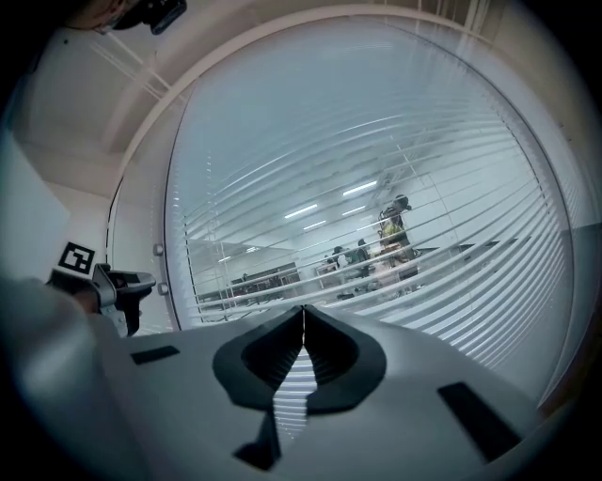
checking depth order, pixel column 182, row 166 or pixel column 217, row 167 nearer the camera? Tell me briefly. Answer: It looks like pixel column 217, row 167 is nearer.
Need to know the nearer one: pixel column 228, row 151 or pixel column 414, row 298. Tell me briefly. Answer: Pixel column 414, row 298, it seems.
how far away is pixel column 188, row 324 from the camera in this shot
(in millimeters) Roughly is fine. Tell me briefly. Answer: 251 mm.
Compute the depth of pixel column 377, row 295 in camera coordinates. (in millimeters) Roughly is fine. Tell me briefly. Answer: 164 mm.
